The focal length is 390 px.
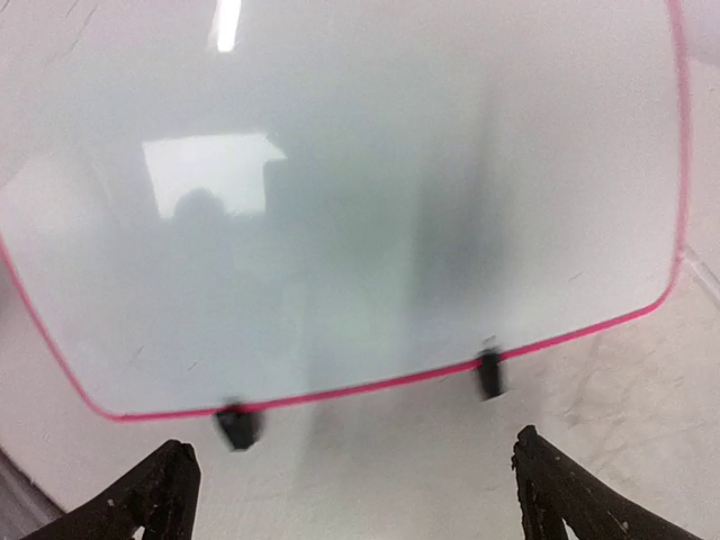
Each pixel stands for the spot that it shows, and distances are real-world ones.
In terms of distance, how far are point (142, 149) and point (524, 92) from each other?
17.6cm

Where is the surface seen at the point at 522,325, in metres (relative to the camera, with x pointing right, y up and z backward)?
(0.096, -0.031, -0.203)

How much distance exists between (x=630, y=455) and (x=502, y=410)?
0.102m

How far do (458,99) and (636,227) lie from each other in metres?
0.122

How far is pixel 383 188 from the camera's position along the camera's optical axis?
0.169m

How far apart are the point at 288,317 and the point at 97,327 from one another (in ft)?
0.438

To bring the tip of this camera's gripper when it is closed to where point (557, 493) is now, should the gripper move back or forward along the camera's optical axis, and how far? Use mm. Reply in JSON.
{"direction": "back", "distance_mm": 23}

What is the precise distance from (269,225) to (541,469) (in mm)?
149

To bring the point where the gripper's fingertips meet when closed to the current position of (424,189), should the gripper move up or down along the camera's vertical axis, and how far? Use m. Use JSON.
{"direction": "up", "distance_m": 0.087}

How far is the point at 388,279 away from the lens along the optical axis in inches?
7.51

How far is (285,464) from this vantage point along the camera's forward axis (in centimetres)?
23.2

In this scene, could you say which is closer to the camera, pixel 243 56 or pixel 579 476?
pixel 579 476

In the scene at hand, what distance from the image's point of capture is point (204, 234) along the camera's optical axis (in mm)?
181

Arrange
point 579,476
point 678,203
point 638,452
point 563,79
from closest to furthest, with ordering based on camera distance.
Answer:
point 579,476, point 563,79, point 678,203, point 638,452

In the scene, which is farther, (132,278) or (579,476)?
(132,278)

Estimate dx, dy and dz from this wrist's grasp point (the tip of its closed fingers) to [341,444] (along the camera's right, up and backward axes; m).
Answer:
(-0.009, -0.062, -0.139)

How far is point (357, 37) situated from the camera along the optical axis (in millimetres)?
137

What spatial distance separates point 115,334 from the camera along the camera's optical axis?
217 mm

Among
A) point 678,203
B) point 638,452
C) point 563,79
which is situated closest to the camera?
point 563,79

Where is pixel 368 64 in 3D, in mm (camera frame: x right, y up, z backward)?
(7, 83, -143)

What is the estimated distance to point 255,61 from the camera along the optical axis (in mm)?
142

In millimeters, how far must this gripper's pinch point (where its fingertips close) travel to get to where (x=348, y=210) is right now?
112

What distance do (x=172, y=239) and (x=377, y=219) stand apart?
0.103m

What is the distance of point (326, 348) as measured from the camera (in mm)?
214

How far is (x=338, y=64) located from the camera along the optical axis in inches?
5.63

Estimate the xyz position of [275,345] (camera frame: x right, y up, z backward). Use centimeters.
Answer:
(-4.3, -4.3, -21.5)
